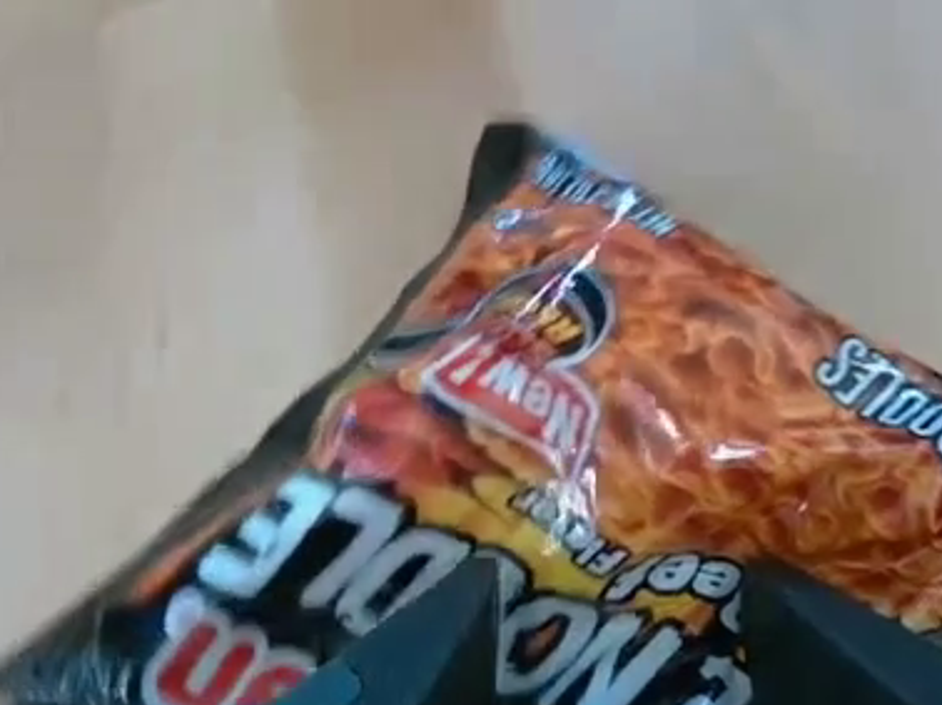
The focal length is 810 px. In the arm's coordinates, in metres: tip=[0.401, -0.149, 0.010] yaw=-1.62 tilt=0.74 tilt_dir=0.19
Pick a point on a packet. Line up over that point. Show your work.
Packet: at (604, 417)
Spot straight below the gripper: (620, 592)
Gap right in the image ≈ 0.000 m
Gap up in the image ≈ 0.024 m
Image right, in the arm's axes = (cos(yaw), sin(yaw)) = (cos(-1.62), sin(-1.62)) = (-0.049, -0.999)
Image up, in the arm's axes = (-sin(yaw), cos(yaw)) = (0.999, -0.049)
Move = gap right × image right + gap up × image up = 0.000 × (-0.049, -0.999) + 0.024 × (0.999, -0.049) = (0.024, -0.001) m
Goal = tip + move = (0.401, -0.149) + (0.024, -0.001) = (0.425, -0.150) m
Length of the move = √(0.024² + (-0.001)²) = 0.024 m
Already lined up (within 0.02 m)? 0.024 ≥ 0.02, so no
